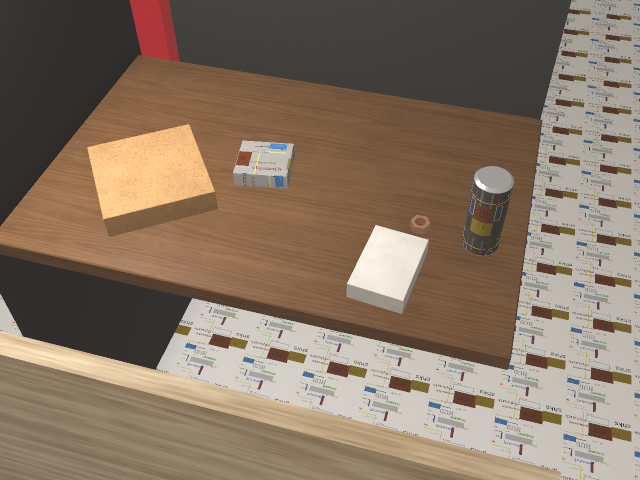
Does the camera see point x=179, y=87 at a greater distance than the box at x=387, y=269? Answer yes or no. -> Yes.
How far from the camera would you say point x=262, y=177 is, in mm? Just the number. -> 1153
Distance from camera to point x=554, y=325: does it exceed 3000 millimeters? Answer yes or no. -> No.
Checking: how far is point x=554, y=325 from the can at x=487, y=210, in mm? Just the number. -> 1031
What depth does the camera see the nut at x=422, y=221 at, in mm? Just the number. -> 1104
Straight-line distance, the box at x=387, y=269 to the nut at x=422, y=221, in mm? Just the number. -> 132
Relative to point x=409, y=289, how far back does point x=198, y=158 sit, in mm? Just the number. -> 162
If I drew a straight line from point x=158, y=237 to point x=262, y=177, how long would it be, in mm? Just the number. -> 187
